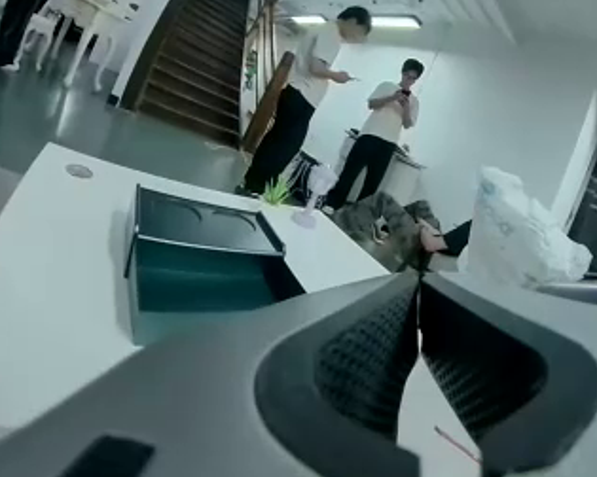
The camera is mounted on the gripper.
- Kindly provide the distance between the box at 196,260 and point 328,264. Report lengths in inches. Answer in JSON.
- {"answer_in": 13.8}
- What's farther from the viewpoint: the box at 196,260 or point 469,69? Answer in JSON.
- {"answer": "point 469,69"}
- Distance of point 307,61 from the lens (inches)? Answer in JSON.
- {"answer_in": 63.4}
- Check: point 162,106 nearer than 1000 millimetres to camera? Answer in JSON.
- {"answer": false}
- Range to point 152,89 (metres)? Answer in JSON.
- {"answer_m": 2.848}
